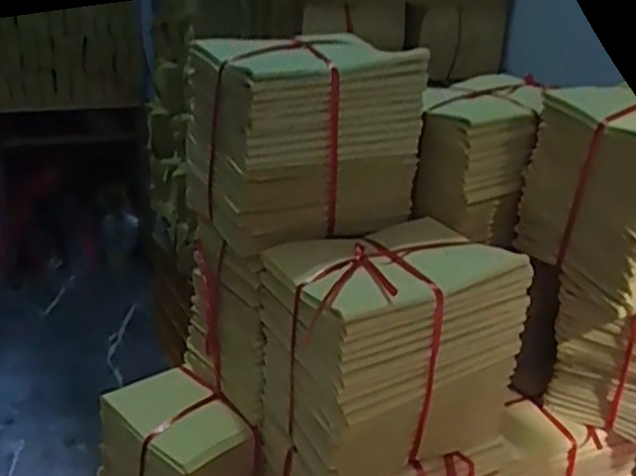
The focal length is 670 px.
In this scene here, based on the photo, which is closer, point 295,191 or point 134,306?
point 295,191

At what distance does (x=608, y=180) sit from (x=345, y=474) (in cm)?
28.9

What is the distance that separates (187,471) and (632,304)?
0.363 m

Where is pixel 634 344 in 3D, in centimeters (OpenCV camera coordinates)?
(25.5, 8.6, 53.9)

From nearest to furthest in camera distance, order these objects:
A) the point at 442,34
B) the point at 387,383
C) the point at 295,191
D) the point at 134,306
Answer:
1. the point at 387,383
2. the point at 295,191
3. the point at 442,34
4. the point at 134,306

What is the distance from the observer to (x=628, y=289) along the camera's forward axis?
49.8 centimetres

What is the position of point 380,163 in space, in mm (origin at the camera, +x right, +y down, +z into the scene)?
(50, -60, 531)

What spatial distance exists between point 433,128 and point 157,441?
1.133 feet

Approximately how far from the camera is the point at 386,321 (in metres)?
0.427

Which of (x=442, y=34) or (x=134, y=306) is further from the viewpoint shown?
(x=134, y=306)

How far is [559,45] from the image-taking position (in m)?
1.491

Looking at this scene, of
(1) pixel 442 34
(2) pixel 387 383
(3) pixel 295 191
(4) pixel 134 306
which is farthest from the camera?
(4) pixel 134 306

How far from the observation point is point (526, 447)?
0.563 metres

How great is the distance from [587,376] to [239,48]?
15.62 inches

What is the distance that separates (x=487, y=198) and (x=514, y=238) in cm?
5.3

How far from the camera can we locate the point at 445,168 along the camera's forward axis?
1.830ft

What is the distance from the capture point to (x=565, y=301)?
0.556m

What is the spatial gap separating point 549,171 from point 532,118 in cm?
4.7

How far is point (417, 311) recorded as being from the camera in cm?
43.6

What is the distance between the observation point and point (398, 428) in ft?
1.530

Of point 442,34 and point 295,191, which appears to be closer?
point 295,191

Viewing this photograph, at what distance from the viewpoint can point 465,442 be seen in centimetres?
51.2

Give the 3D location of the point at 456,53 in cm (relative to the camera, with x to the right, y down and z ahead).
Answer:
(28.0, -37.4, 135.5)
